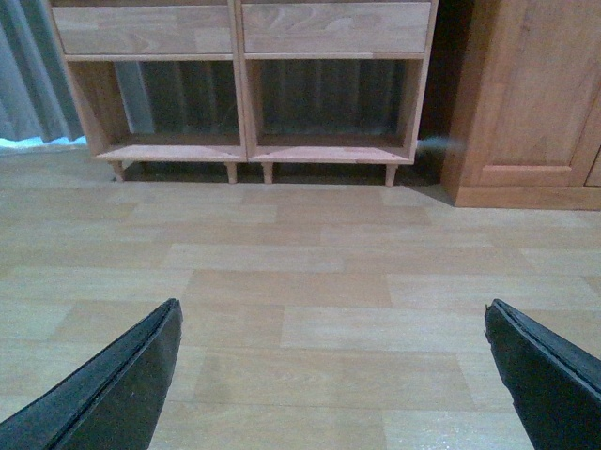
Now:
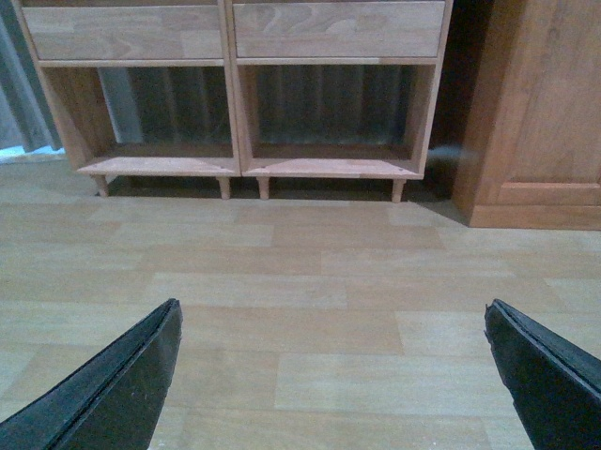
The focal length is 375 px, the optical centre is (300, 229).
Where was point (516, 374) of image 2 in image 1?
on the gripper
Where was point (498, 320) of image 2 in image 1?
on the gripper
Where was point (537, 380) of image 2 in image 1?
on the gripper
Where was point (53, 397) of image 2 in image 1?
on the gripper
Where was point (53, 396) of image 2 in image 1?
on the gripper
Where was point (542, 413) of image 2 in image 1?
on the gripper
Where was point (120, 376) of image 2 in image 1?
on the gripper
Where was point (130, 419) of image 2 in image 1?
on the gripper
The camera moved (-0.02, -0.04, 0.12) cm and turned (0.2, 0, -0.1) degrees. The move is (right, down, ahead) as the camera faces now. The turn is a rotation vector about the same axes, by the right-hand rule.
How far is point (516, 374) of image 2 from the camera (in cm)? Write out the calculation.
Match in image 1: it moves with the camera, so can't triangulate
Depth by eye ≈ 8.7 cm
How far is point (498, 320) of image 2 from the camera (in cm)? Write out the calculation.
Match in image 1: it moves with the camera, so can't triangulate
Depth by eye ≈ 9.5 cm
